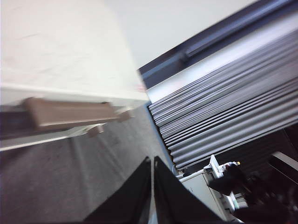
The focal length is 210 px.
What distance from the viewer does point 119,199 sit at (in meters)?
0.076

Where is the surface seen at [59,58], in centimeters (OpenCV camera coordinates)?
(-8.9, -5.1, 20.4)

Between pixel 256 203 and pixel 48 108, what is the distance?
32.5cm

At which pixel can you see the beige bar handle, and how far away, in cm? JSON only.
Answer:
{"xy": [70, 114], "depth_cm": 20.4}

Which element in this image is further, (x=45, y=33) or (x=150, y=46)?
(x=150, y=46)

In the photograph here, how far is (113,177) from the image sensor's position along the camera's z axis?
0.563 metres

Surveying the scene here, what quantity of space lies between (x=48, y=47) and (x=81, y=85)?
4.6 cm

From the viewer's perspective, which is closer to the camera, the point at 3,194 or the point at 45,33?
the point at 45,33

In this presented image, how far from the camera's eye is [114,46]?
0.362 m

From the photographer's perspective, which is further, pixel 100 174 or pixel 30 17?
pixel 100 174

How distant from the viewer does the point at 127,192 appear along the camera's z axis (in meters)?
0.081

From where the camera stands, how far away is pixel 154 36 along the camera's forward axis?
1.328m

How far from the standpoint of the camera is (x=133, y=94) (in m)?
0.350

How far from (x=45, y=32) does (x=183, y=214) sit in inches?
7.95

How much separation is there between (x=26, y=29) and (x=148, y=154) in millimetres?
713

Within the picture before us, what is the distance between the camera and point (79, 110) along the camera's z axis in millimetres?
221

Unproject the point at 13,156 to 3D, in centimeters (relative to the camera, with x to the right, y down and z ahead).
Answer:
(-22.4, 7.2, 34.1)

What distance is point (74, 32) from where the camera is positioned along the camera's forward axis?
25.1 centimetres
